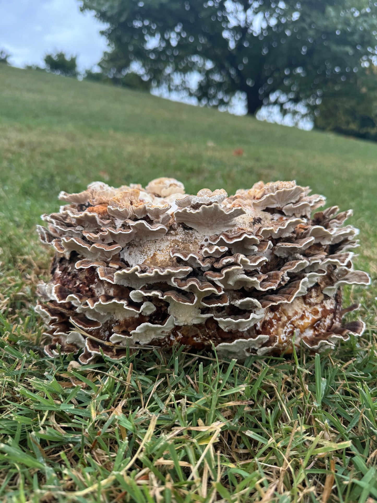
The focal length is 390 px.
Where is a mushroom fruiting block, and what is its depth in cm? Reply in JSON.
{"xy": [196, 271], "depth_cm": 29.7}
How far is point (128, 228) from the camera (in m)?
0.30
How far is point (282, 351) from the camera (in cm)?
30.1
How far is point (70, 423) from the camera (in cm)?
28.7
